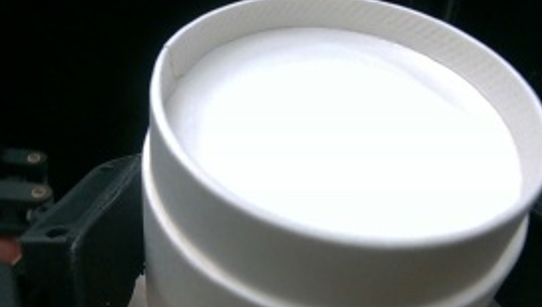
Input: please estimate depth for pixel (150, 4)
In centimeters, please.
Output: roughly 129.5cm
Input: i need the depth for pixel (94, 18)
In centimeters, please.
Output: roughly 118.4cm
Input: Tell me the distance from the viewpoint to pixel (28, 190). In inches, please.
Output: roughly 5.9in
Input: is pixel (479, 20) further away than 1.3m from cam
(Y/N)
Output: Y
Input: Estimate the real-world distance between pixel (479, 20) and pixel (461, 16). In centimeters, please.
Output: roughly 11.0cm
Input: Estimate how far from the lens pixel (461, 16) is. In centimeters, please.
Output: roughly 203.0cm
